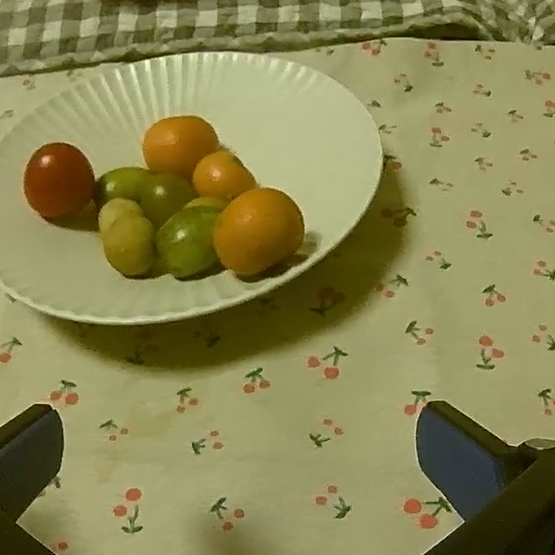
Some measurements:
Input: Which direction would be a mistaken instruction for sliding from the orange fruit located at (261, 226) over to the red tomato located at (58, 174) in this image, right or left?
Output: Right.
Input: From the viewpoint of someone facing the lens, which side is the orange fruit located at (261, 226) on when compared to the red tomato located at (58, 174), right or left?
Output: Left.
